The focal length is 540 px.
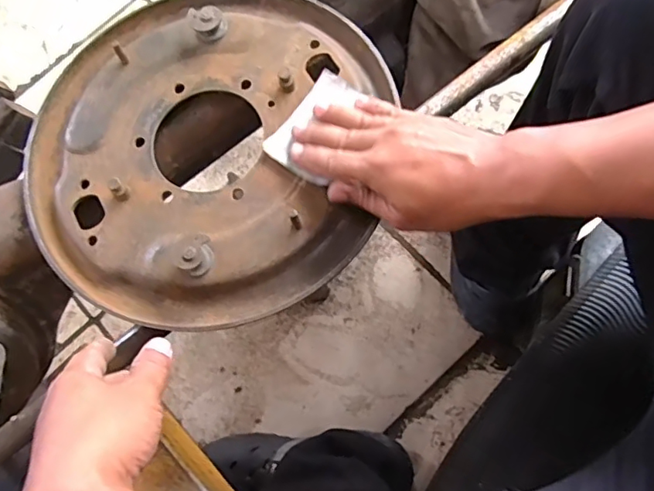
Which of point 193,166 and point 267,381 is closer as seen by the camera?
point 193,166

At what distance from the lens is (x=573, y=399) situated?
0.486 meters

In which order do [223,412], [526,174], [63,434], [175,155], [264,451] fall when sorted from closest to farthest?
[63,434] → [526,174] → [175,155] → [264,451] → [223,412]

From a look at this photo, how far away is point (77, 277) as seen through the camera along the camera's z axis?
1.363ft

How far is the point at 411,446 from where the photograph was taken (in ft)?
2.224

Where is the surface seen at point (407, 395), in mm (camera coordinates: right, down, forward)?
(106, 200, 701)

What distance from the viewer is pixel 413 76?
551 mm

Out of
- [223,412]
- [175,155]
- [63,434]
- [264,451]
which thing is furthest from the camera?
[223,412]

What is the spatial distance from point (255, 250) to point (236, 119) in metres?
0.160

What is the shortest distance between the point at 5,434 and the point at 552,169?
1.369ft

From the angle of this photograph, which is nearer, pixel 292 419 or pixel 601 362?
pixel 601 362

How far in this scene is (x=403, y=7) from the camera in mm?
530

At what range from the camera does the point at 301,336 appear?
0.738 meters

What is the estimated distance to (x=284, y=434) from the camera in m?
0.699

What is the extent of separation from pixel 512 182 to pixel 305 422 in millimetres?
488

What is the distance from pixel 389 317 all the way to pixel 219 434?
28.0cm

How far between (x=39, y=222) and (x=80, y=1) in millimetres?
659

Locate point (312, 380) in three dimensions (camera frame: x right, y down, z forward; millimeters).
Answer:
(-19, 184, 718)

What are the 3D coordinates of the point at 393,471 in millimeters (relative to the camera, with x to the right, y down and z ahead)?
(73, 246, 570)

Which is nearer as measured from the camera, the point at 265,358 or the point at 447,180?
the point at 447,180

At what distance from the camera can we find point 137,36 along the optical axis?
489 mm

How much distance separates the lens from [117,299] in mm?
409

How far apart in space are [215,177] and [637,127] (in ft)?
2.002
